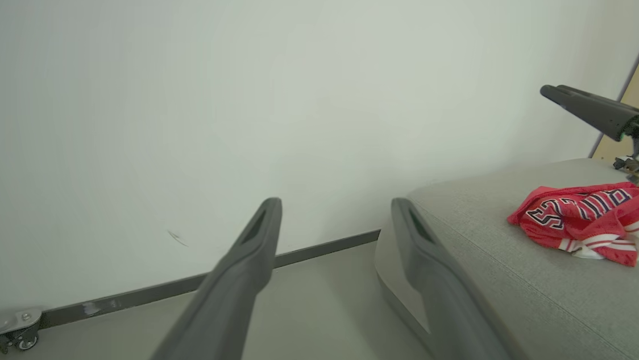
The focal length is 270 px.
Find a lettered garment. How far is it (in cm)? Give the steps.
Pixel: (592, 217)
Endpoints: (601, 184), (605, 259)
Apparent size = √((605 - 601)² + (259 - 184)²) = 75 px
Physical size ≈ 12.0 cm
Distance from the camera = focal length · physical size / apparent size = 270 · 12.0 / 75 = 43.2 cm
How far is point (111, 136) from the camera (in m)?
0.510
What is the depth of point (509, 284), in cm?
43.2
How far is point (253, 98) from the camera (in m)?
0.604
